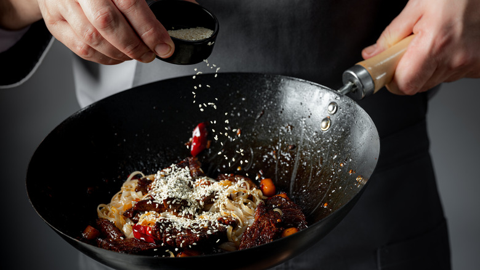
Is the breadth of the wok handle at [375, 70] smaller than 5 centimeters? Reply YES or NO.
YES

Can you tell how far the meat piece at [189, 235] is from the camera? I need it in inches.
21.2 inches

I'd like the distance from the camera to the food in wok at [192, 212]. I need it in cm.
58.1 centimeters

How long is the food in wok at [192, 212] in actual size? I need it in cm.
19.2 centimeters

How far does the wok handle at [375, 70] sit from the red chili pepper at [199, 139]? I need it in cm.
18.5 centimeters

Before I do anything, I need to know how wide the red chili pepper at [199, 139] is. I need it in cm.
1.6 centimeters

